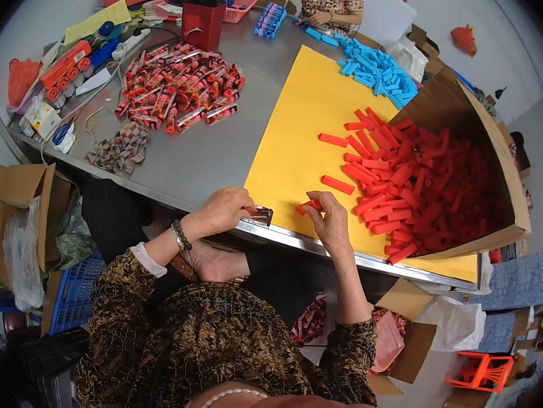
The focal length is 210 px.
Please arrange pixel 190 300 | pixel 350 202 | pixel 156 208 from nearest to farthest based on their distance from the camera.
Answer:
pixel 190 300 < pixel 350 202 < pixel 156 208

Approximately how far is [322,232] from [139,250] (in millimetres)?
309

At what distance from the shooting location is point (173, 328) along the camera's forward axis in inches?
9.90

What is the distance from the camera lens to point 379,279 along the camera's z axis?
1.246m

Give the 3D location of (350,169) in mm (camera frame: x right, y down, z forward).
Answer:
(203, -88, 506)

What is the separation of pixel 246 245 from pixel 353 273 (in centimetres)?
28.4

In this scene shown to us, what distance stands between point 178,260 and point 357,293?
1.515 ft

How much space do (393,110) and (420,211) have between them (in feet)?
1.588

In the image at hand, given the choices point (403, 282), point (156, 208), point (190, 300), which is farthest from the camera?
point (403, 282)

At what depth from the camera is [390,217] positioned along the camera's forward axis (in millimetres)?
472

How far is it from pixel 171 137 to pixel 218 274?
35.6 cm

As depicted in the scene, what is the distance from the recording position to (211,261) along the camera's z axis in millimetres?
497

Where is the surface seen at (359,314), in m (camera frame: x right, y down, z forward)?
(0.163, 0.201, 0.322)

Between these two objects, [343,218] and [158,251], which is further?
[343,218]

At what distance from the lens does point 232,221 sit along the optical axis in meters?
0.349

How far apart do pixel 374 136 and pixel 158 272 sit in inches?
26.69

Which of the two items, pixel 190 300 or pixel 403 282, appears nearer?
pixel 190 300

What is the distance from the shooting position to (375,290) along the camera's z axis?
114.4 cm

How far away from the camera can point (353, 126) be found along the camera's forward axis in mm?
579

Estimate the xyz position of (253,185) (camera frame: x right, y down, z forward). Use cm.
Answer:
(-3.9, -4.1, 45.8)

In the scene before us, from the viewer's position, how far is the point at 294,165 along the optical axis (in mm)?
496

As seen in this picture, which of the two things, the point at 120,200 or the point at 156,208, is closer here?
the point at 120,200

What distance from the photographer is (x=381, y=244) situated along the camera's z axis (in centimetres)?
48.2
